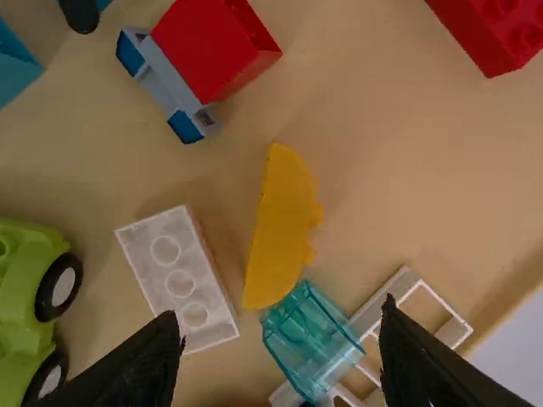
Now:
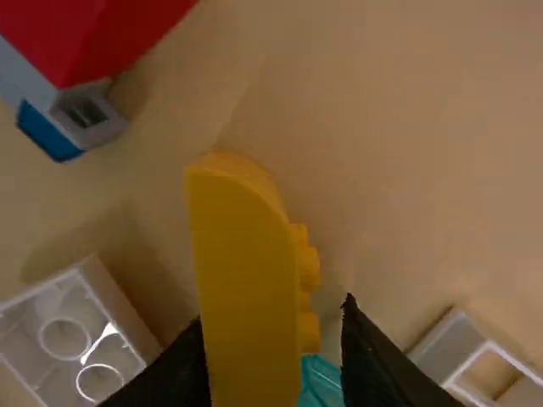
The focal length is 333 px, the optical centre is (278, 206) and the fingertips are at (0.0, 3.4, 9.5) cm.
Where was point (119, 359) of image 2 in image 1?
[195, 267]
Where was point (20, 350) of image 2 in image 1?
[137, 255]
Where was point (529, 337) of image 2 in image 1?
[452, 290]
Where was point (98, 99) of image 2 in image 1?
[209, 113]
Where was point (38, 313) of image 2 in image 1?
[151, 232]
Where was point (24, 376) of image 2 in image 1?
[136, 273]
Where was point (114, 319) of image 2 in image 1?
[198, 240]
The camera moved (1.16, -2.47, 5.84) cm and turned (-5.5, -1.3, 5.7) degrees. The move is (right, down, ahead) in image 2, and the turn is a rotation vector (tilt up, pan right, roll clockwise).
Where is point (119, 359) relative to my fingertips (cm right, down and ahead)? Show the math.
Match in image 1: (195, 267)
Lens distortion: small
Corrected for the turn = (195, 267) rotated by (5.5, 1.3, -5.7) degrees = (209, 242)
Disparity in y = 242 - 359 = -117 px
Pixels from centre = 242 - 206 = 36 px
Depth = (focal length × move down - pixels from centre × move ahead) / disparity = (333 × (-2.47) - 36 × 5.84) / (-117) = (-822.51 - 210.24) / (-117) = -1032.75 / (-117) = 8.8 cm
Right of the camera = (x - centre x) × depth / focal length = (119 - 278) × 8.8 / 333 = -4.2 cm
Down from the camera = (y - centre y) × depth / focal length = (359 - 206) × 8.8 / 333 = 4.0 cm
From the fingertips = (right, down, depth) - fingertips = (-4.2, 4.0, 8.8) - (0.0, 3.4, 9.5) = (-4.2, 0.6, -0.7) cm
Between the fingers? maybe
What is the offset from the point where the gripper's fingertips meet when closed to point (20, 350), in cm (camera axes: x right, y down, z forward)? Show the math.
Match in image 1: (137, 255)
Lens distortion: small
Corrected for the turn = (137, 255) rotated by (5.5, 1.3, -5.7) degrees = (151, 236)
Disparity in x = 151 - 20 = 131 px
Pixels from centre = 151 - 278 = -127 px
Depth = (focal length × move right - pixels from centre × move ahead) / disparity = (333 × 1.16 - (-127) × 5.84) / 131 = (386.28 - (-741.68)) / 131 = 1127.96 / 131 = 8.6 cm
Right of the camera = (x - centre x) × depth / focal length = (20 - 278) × 8.6 / 333 = -6.7 cm
Down from the camera = (y - centre y) × depth / focal length = (350 - 206) × 8.6 / 333 = 3.7 cm
From the fingertips = (right, down, depth) - fingertips = (-6.7, 3.7, 8.6) - (0.0, 3.4, 9.5) = (-6.7, 0.3, -0.9) cm
Between the fingers? no
